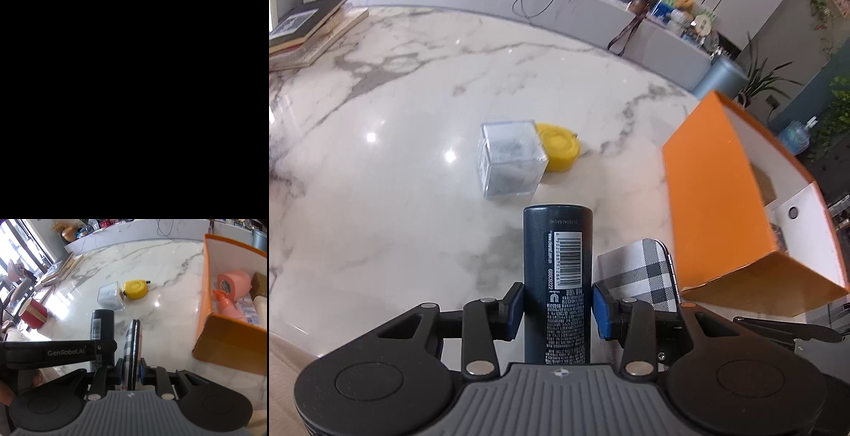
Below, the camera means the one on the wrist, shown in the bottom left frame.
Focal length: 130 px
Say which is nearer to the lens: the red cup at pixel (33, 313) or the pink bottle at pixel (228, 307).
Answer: pink bottle
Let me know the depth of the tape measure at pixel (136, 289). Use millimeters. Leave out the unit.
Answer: 259
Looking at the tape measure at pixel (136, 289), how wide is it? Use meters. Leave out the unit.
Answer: 0.052
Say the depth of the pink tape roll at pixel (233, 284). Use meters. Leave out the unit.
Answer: 0.156
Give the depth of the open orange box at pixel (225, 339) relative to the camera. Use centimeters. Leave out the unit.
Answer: 9.6
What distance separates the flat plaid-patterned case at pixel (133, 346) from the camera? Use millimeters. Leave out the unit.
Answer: 126
